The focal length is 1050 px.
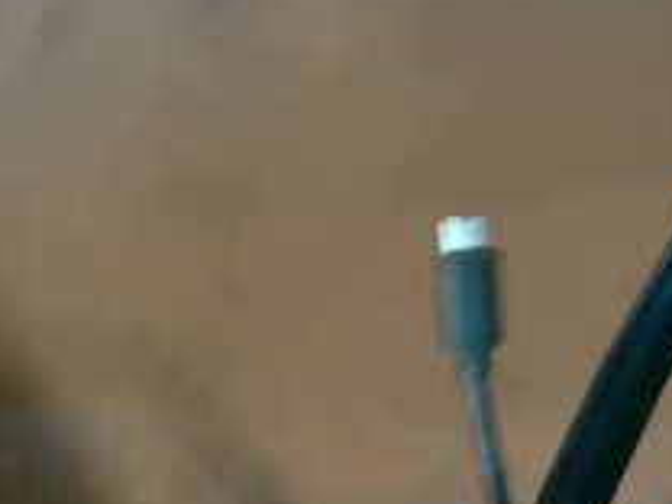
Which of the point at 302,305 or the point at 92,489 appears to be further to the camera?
the point at 92,489

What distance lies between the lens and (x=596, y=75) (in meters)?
0.425

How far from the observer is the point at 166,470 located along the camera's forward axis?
1.615 ft

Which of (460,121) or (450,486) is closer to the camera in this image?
(450,486)

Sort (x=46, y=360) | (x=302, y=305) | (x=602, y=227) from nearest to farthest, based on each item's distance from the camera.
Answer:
(x=602, y=227), (x=302, y=305), (x=46, y=360)

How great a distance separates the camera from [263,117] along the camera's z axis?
51.5cm

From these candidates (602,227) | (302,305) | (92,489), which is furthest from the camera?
(92,489)

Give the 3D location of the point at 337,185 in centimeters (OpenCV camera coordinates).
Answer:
(0.2, -2.9, 48.0)

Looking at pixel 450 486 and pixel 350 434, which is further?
pixel 350 434

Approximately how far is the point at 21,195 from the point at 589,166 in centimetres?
32.5

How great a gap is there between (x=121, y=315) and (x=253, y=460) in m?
0.113

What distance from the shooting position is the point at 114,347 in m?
0.530

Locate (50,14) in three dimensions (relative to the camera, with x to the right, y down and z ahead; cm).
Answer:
(-15.6, -12.9, 62.0)

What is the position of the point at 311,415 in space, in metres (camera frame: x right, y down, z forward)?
(-0.010, 0.071, 0.456)

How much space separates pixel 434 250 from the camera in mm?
445

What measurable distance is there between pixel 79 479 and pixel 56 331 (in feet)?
0.265

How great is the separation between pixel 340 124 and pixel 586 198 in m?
0.128

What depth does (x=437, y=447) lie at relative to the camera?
41.9 cm

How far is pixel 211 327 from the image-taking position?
1.637ft

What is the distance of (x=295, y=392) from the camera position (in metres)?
0.464

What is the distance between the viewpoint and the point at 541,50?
1.448 ft

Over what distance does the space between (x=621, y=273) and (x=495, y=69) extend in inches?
4.28

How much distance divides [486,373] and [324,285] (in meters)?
0.091
